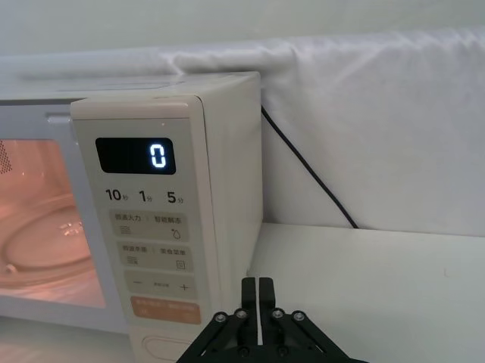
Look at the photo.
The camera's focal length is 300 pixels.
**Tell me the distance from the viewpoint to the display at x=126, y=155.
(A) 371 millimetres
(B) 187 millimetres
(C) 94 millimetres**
(B) 187 millimetres

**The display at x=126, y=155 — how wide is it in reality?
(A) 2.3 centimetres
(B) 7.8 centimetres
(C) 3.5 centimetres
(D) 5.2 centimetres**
(A) 2.3 centimetres

